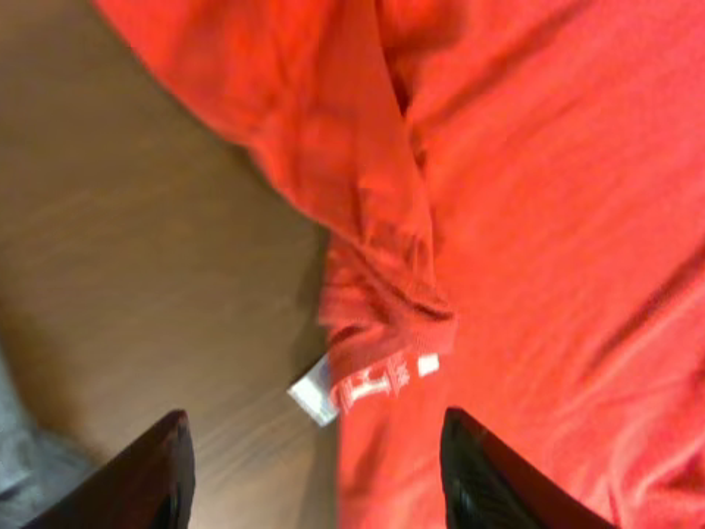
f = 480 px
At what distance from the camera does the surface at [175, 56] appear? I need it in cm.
26.3 cm from the camera.
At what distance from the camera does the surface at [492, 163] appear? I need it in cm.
30.6 cm from the camera.
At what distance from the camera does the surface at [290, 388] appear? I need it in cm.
30.8 cm from the camera.
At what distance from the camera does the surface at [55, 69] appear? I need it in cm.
26.0 cm from the camera.
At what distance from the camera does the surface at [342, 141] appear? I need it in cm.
27.7 cm from the camera.
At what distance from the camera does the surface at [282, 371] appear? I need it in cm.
30.6 cm from the camera.
